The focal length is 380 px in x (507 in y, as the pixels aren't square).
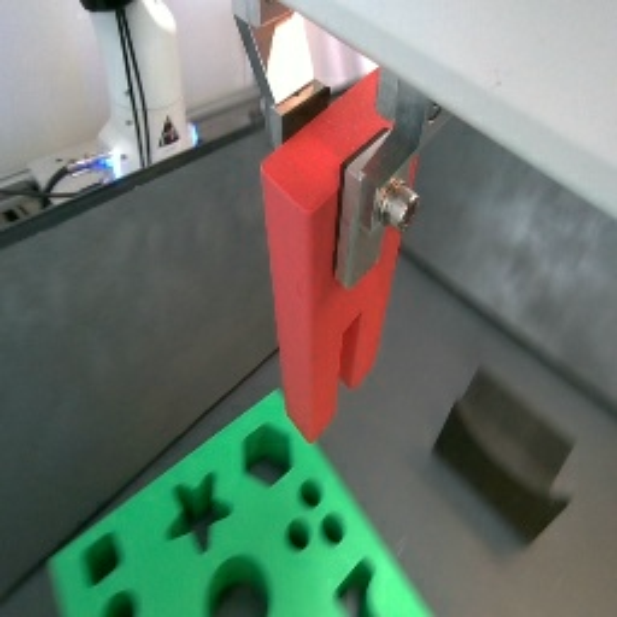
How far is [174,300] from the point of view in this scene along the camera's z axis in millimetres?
430

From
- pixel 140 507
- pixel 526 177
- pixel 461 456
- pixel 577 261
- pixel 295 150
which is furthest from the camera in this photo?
pixel 526 177

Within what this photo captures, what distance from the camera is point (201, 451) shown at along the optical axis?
1.216 ft

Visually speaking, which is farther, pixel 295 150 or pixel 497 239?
pixel 497 239

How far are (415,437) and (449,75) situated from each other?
1.422ft

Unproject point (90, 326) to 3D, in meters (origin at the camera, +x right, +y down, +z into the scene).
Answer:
(-0.212, 0.012, 0.378)

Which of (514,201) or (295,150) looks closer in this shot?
(295,150)

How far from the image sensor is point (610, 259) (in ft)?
1.733

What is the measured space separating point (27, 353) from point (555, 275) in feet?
2.187

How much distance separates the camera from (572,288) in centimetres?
54.2

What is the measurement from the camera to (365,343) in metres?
0.205

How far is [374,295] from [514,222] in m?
0.515

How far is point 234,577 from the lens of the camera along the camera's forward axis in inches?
13.55

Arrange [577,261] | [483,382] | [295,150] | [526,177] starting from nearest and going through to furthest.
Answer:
[295,150] < [483,382] < [577,261] < [526,177]

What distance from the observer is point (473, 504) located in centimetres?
41.9

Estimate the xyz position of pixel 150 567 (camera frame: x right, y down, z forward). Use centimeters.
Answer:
(-12.5, 16.0, 31.0)

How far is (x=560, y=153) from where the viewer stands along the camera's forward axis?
0.062 metres

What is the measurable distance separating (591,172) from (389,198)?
52mm

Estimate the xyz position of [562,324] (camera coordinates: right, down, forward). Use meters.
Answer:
(0.379, 0.014, 0.542)

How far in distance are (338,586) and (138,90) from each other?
0.535 meters

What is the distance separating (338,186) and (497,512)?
0.412 metres

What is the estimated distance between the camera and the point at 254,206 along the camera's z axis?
0.497m

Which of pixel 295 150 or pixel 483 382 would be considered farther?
pixel 483 382
